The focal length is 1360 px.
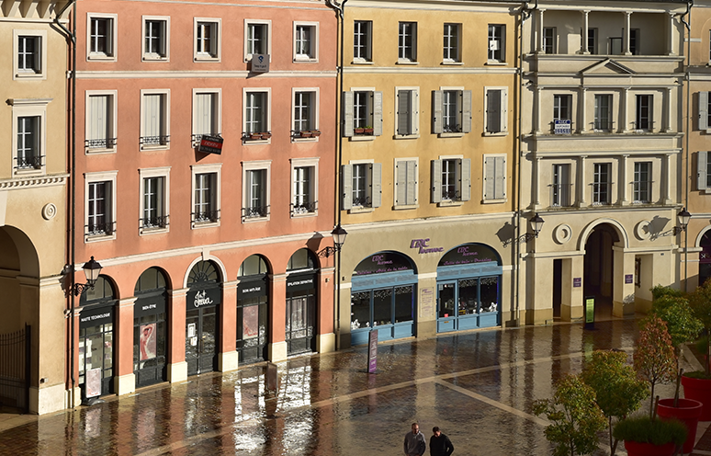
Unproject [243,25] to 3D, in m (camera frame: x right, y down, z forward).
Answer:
(-4.37, -7.94, 53.37)

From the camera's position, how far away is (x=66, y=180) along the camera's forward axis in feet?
155

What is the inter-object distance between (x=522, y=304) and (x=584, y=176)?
6.71m

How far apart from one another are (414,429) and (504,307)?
84.2 ft

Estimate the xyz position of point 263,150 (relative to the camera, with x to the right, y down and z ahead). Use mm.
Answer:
(-3706, -3116, 54633)

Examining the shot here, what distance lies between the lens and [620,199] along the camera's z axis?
64.7m

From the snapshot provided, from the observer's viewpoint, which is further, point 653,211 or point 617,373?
point 653,211

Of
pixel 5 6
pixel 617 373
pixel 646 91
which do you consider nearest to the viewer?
pixel 617 373

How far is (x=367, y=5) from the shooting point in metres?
57.6

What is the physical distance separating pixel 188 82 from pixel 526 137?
18147mm

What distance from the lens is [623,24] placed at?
64553mm

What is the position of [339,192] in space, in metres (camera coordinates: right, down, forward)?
(-0.68, -1.50, 57.64)

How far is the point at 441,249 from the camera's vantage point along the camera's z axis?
201 feet

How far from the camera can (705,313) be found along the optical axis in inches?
1916

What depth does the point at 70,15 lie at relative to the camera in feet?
153

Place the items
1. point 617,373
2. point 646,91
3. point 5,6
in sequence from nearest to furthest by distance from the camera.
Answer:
point 617,373, point 5,6, point 646,91

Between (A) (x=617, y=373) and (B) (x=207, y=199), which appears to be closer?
(A) (x=617, y=373)

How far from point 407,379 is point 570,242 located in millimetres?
14774

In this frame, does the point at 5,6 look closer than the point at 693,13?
Yes

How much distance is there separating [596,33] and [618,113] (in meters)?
3.96

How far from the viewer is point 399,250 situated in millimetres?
59707

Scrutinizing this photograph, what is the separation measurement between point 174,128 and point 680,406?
21.2 metres

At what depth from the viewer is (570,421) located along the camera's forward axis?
33383 mm
